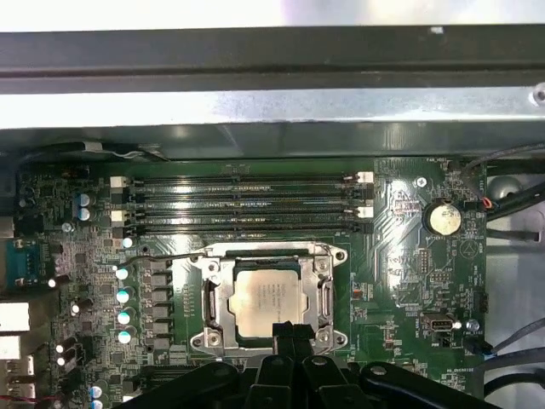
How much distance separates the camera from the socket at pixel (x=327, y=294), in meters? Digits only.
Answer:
0.216
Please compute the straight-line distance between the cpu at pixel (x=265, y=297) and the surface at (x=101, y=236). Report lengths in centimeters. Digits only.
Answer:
11.5
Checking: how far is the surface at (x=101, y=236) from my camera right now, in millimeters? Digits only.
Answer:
222
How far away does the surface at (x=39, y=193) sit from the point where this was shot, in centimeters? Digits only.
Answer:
22.1
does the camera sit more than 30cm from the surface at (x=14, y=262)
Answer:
No
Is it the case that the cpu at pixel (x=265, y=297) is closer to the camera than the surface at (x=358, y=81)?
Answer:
No
